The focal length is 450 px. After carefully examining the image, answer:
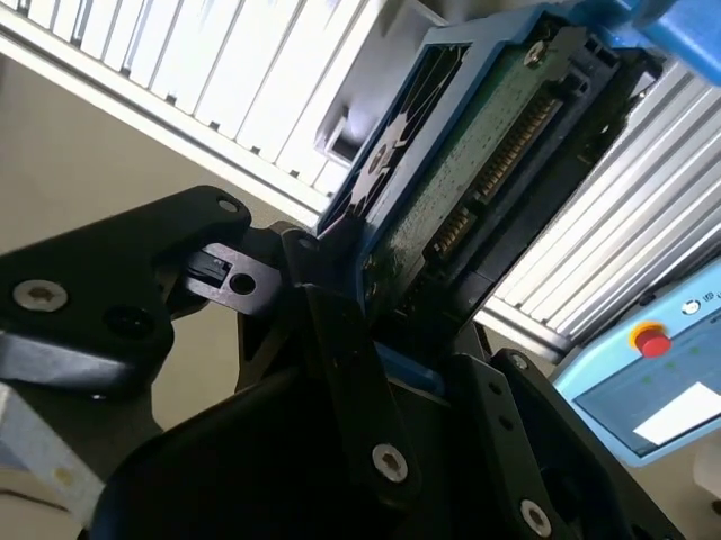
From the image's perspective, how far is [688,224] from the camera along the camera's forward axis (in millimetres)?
432

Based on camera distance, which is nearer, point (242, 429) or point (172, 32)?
point (242, 429)

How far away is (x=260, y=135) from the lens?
39.5 centimetres

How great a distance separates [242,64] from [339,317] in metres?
0.34

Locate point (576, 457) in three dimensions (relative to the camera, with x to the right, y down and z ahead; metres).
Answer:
(0.047, 0.041, 0.095)

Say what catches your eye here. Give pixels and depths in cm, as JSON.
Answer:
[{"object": "disk", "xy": [483, 169], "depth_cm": 10.2}]

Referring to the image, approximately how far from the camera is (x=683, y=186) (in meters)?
0.41

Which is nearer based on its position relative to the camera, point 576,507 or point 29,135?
point 576,507

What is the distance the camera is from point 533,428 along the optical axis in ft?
0.34

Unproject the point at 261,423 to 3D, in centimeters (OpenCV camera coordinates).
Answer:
(-1.5, 2.5, 7.2)

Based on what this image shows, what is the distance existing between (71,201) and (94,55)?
45.99 inches

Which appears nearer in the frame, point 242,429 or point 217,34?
point 242,429

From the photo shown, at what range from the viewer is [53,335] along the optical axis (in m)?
0.06

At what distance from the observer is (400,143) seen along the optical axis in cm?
15.8

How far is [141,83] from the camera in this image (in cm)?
37.5

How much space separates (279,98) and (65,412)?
0.36m

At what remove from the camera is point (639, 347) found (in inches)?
17.45

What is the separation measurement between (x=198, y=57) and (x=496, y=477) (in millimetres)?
388
